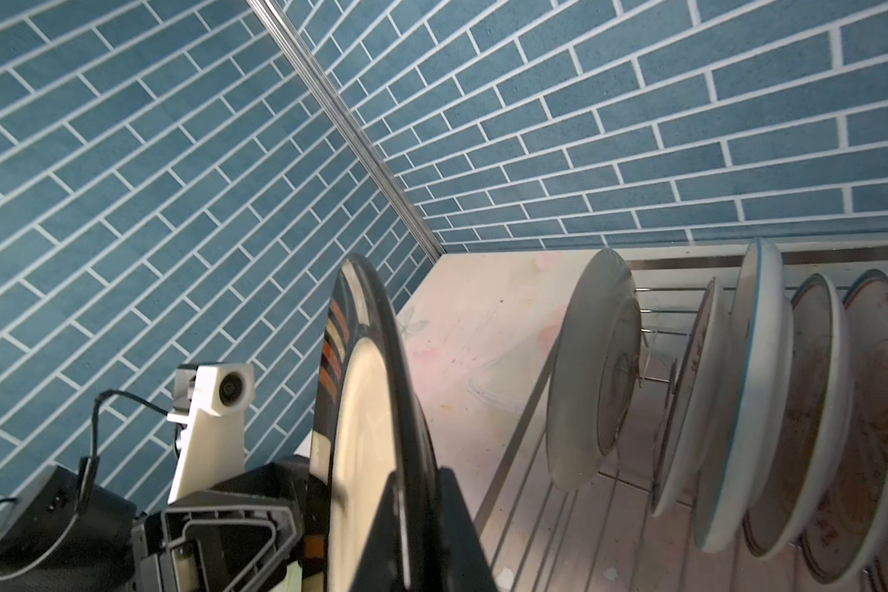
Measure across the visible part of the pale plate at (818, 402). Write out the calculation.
Physical size ≈ 14.3 cm
Opposite edges: (778, 553), (836, 291)
Size in the image = √((836 − 778)² + (553 − 291)²) = 268 px
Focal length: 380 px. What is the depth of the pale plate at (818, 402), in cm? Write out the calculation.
Distance = focal length × physical size / size in the image = 380 × 14.3 / 268 = 20.3 cm
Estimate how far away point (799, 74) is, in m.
0.367
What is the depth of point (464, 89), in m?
0.613
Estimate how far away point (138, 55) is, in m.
0.626
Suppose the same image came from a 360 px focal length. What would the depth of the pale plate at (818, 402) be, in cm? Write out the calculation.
Distance = focal length × physical size / size in the image = 360 × 14.3 / 268 = 19.2 cm
